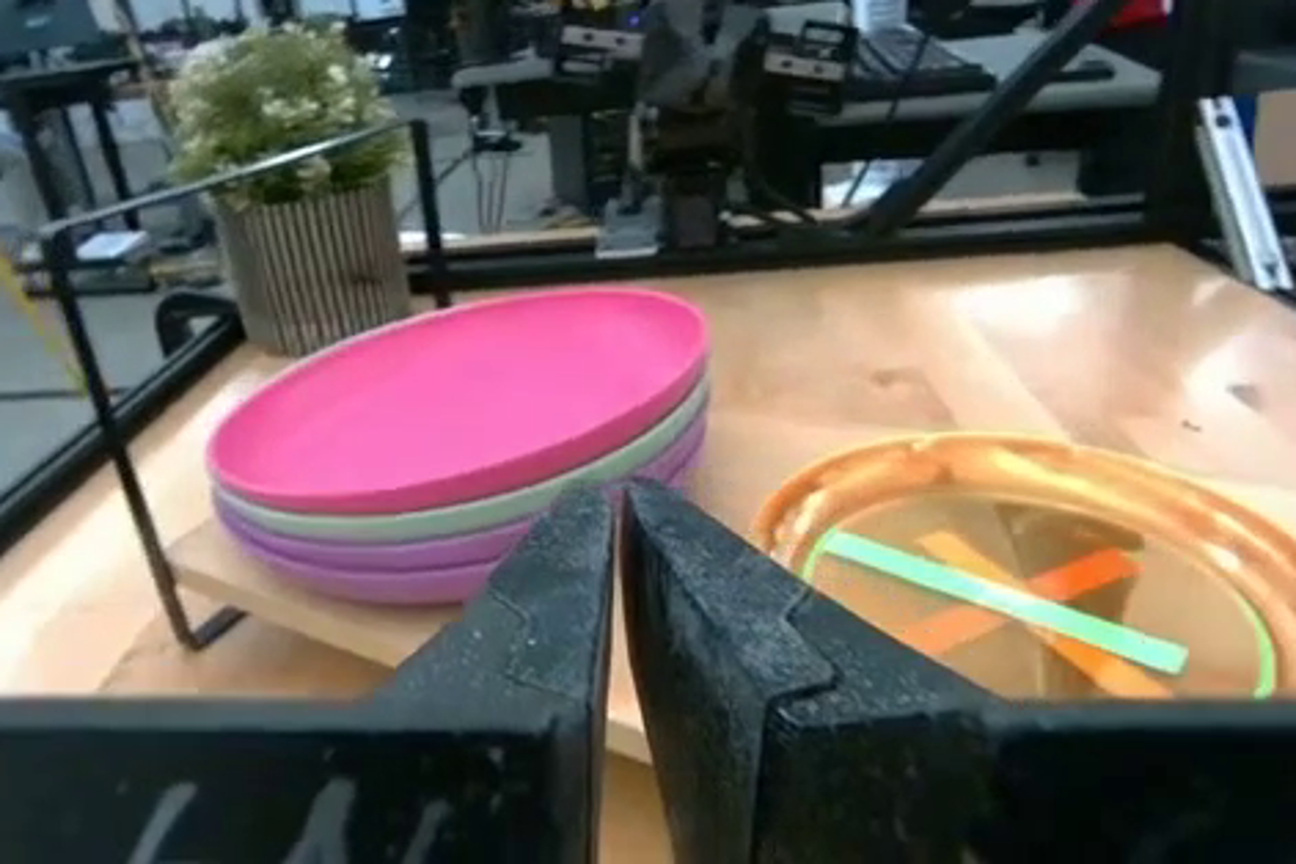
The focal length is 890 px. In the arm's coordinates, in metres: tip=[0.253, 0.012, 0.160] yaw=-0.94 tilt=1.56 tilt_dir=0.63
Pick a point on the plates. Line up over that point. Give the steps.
Plates: pixel (447, 537)
Going straight down, the gripper lands: below the picture
Error right in the picture ≈ -0.047 m
Error up in the picture ≈ 0.137 m
Picture right, in the arm's axes = (cos(yaw), sin(yaw)) = (cos(-0.94), sin(-0.94)) = (0.590, -0.808)
Picture up, in the arm's axes = (-sin(yaw), cos(yaw)) = (0.808, 0.590)
Move = error right × picture right + error up × picture up = -0.047 × (0.590, -0.808) + 0.137 × (0.808, 0.590) = (0.083, 0.119) m
Goal = tip + move = (0.253, 0.012) + (0.083, 0.119) = (0.336, 0.131) m
Distance to move = √(0.083² + 0.119²) = 0.145 m
Already lined up (within 0.02 m)? 0.145 ≥ 0.02, so no
